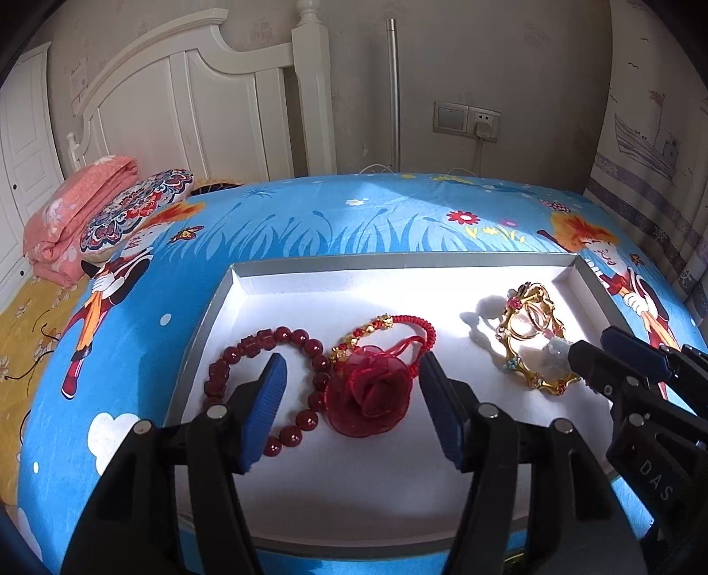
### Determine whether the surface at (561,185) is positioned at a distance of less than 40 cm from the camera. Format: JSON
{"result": false}

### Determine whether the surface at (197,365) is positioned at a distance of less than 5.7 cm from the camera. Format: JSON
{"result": false}

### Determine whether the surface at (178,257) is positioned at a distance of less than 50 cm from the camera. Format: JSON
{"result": true}

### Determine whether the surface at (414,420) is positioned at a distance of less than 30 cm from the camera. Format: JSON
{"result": true}

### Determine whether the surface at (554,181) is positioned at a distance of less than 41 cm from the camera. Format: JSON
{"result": false}

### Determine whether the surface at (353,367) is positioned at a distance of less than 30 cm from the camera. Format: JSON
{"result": true}

